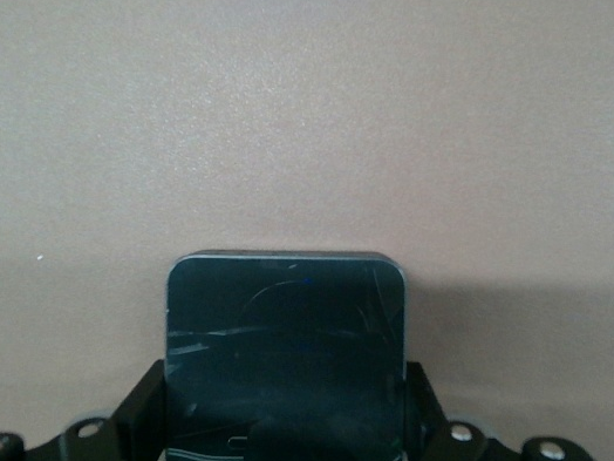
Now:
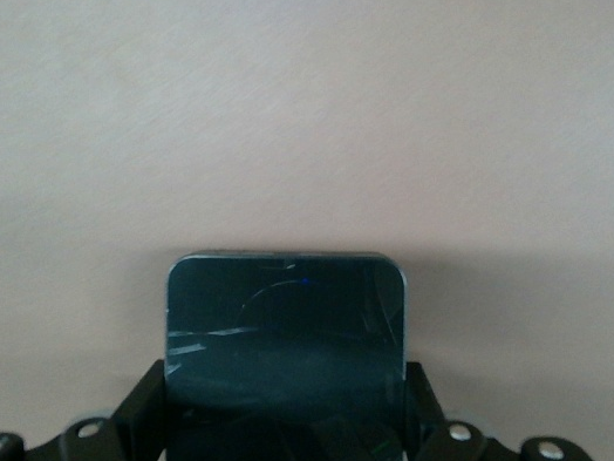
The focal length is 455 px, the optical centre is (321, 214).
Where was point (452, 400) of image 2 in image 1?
[607, 330]
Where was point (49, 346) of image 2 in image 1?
[153, 287]
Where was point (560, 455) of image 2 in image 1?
on the gripper
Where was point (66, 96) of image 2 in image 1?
[163, 23]
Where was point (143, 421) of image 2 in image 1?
on the gripper
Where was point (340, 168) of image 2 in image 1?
[455, 72]
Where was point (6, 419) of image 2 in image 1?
[111, 368]
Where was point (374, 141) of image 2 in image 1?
[490, 40]
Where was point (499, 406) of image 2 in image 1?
out of view
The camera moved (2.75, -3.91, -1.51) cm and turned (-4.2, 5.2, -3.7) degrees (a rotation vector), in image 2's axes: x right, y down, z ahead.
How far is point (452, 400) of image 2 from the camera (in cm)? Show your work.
In image 1: (607, 330)
Lens distortion: small
Without the rotation = (607, 330) rotated by (4.2, -5.2, 3.7) degrees = (542, 306)
Disparity in y = 306 - 400 = -94 px
Pixels from centre = 306 - 214 = 92 px
Depth = (focal length * move down - pixels from centre * move ahead) / disparity = (455 * (-3.91) - 92 * (-1.51)) / (-94) = (-1779.05 - (-138.92)) / (-94) = -1640.13 / (-94) = 17.4 cm
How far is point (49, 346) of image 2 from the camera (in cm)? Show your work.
In image 1: (153, 287)
Lens distortion: small
Without the rotation = (153, 287) rotated by (4.2, -5.2, 3.7) degrees = (102, 243)
Disparity in y = 243 - 346 = -103 px
Pixels from centre = 243 - 214 = 29 px
Depth = (focal length * move down - pixels from centre * move ahead) / disparity = (455 * (-3.91) - 29 * (-1.51)) / (-103) = (-1779.05 - (-43.79)) / (-103) = -1735.26 / (-103) = 16.8 cm
